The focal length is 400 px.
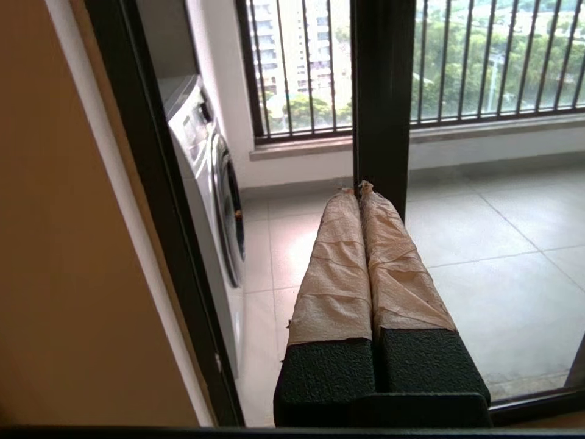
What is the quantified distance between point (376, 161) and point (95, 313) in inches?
17.67

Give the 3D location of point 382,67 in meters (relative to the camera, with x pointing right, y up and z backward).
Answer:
(0.118, 0.197, -0.511)

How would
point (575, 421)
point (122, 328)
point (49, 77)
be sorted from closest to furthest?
point (49, 77)
point (122, 328)
point (575, 421)

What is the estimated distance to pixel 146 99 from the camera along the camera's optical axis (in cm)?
49.8

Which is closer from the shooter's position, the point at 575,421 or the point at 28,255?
the point at 28,255

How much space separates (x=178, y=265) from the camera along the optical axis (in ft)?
2.075

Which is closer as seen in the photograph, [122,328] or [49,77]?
[49,77]

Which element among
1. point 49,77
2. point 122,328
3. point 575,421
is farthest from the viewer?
point 575,421

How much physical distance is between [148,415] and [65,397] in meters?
0.133

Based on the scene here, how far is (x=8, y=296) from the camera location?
1.732 feet

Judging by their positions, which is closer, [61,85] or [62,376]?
[61,85]

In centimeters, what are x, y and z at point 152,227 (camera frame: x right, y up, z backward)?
(-20.0, -1.1, -58.6)

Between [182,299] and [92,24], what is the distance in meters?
0.412

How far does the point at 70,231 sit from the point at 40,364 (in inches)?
9.82

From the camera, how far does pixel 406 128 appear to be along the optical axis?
56.2 centimetres

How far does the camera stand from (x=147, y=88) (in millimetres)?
497

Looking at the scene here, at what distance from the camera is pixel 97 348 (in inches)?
23.49

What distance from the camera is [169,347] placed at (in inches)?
24.37

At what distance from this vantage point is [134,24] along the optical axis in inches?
18.15

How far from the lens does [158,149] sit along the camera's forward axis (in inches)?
20.95

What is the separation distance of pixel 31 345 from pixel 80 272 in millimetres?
156

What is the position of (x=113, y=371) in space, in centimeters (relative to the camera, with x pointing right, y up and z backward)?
(-27.4, -23.4, -62.8)

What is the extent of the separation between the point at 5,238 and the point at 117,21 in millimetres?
280
